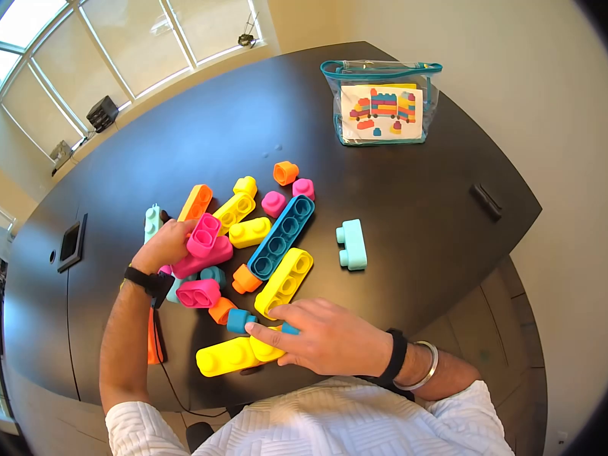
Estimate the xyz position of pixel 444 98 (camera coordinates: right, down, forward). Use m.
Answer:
(0.461, -0.406, 0.565)

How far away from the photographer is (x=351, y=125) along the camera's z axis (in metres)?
0.534

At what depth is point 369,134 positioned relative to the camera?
0.541m

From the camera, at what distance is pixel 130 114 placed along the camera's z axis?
64.27 inches

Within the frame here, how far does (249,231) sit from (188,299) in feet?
0.589

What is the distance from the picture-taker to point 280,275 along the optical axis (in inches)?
15.65

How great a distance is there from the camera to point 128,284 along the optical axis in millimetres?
275

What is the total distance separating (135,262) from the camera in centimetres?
29.8

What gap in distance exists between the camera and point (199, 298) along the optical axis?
1.224ft

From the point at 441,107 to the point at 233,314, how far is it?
0.755 m

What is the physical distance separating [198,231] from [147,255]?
0.109 meters

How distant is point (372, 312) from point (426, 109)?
574mm

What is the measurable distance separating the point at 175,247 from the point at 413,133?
60.1cm

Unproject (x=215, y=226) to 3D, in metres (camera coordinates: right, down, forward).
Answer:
(-0.170, -0.003, 0.430)

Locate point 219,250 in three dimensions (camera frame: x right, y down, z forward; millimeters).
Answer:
(-161, 44, 425)

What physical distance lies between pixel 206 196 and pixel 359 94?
1.476ft

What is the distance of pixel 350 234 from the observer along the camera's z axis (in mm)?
417

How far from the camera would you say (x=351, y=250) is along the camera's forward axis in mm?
406
